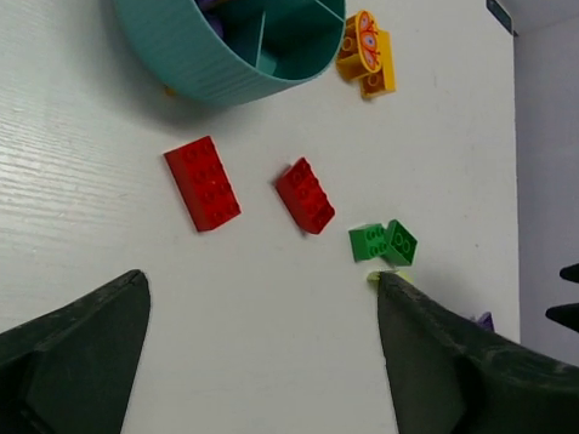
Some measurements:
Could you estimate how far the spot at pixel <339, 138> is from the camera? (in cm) 48.7 cm
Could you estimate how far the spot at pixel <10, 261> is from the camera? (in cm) 26.7 cm
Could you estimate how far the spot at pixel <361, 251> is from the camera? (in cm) 48.1 cm
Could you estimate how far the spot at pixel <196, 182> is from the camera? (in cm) 33.9 cm
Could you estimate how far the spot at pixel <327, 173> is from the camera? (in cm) 46.9 cm
